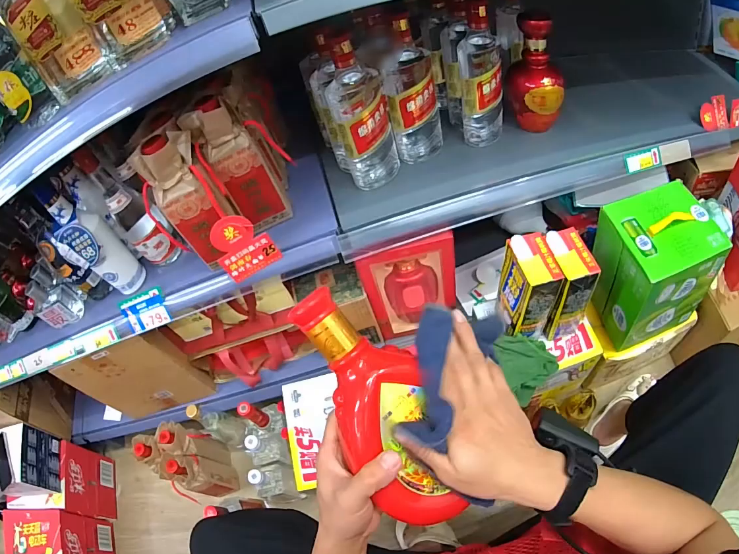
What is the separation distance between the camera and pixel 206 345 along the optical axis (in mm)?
804

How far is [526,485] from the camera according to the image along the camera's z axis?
272 mm

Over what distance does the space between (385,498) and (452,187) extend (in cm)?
49.4

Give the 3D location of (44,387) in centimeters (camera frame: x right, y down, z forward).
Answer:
(-89.3, 29.3, 82.4)

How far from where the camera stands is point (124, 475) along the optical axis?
940 millimetres

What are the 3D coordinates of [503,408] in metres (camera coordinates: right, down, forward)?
(0.107, 0.103, 0.299)

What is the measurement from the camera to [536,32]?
51.0cm

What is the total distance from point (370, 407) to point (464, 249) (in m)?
0.681

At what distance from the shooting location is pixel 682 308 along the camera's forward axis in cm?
63.1

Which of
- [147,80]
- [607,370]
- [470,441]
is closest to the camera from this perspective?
[470,441]

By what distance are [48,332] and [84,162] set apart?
404 millimetres

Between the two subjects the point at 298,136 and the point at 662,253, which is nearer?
the point at 662,253

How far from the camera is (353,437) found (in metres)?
0.298

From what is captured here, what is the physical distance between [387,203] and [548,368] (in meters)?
0.385

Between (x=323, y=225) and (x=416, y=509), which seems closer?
(x=416, y=509)

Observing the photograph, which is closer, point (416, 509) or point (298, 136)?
point (416, 509)

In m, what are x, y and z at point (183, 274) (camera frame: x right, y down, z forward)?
(-0.315, -0.007, 0.641)

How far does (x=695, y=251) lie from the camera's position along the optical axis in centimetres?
51.2

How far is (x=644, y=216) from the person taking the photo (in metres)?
0.586

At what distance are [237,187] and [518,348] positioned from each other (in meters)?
0.509

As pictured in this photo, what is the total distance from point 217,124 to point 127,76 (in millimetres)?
151

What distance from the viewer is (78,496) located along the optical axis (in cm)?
77.1

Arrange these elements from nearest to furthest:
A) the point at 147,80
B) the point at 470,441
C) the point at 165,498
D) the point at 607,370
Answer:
1. the point at 470,441
2. the point at 147,80
3. the point at 607,370
4. the point at 165,498
